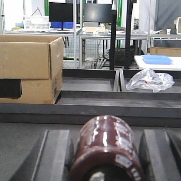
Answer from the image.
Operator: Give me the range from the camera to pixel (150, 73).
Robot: I'd estimate 159 centimeters.
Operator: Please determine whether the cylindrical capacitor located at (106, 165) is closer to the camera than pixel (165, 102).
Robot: yes
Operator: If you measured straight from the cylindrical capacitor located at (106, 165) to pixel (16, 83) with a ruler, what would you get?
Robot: They're about 89 centimeters apart.
